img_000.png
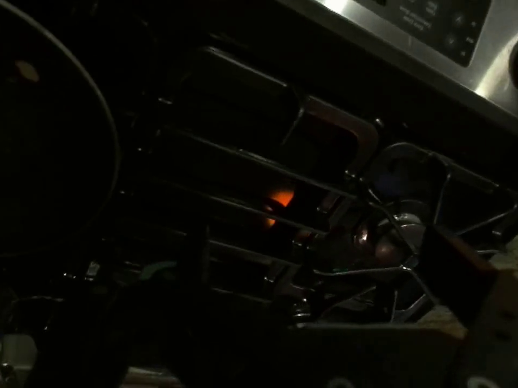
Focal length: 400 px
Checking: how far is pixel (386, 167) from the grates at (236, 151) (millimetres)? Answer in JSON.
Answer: {"value_mm": 163}
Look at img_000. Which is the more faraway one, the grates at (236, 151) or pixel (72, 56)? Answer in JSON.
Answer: {"value": "grates at (236, 151)"}
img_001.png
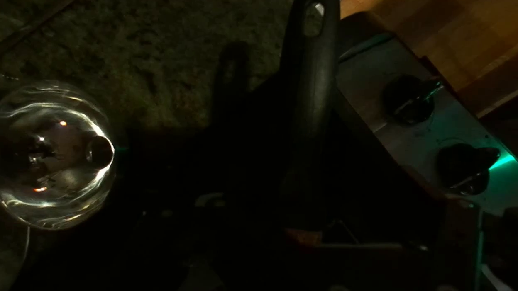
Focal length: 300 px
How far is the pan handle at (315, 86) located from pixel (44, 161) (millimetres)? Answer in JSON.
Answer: {"value_mm": 243}
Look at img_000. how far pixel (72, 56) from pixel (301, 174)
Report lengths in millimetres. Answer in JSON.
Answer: {"value_mm": 216}
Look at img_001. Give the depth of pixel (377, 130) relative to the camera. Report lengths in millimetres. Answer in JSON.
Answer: {"value_mm": 265}
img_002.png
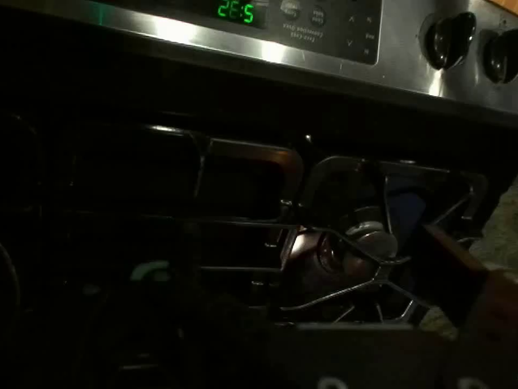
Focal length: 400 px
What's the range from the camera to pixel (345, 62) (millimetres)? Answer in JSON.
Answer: {"value_mm": 350}
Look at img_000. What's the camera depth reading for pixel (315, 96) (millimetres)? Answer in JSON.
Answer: {"value_mm": 343}
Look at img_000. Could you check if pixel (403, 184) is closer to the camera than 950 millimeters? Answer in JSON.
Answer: {"value": true}
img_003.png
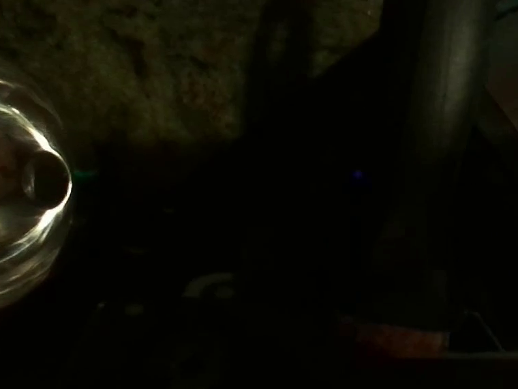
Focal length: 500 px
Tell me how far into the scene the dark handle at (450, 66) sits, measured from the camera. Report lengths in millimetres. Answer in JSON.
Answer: {"value_mm": 133}
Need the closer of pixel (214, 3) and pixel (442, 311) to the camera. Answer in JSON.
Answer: {"value": "pixel (442, 311)"}
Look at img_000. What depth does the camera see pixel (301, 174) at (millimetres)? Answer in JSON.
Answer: {"value_mm": 367}
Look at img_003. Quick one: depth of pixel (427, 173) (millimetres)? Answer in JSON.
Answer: {"value_mm": 141}
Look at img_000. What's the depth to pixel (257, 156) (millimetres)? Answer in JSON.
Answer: {"value_mm": 366}
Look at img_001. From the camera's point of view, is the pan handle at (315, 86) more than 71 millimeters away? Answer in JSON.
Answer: {"value": true}
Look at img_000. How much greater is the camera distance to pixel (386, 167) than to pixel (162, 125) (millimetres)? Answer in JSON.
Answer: {"value_mm": 85}
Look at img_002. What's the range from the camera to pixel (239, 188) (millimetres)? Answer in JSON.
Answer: {"value_mm": 364}
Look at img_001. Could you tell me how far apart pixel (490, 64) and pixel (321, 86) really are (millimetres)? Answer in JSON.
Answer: {"value_mm": 1171}
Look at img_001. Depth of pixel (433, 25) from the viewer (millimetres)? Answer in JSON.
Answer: {"value_mm": 1044}
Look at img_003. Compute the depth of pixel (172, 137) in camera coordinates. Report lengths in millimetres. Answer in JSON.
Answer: {"value_mm": 277}
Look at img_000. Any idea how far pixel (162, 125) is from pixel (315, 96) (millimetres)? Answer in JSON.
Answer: {"value_mm": 131}
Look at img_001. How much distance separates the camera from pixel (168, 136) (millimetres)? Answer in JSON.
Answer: {"value_mm": 293}
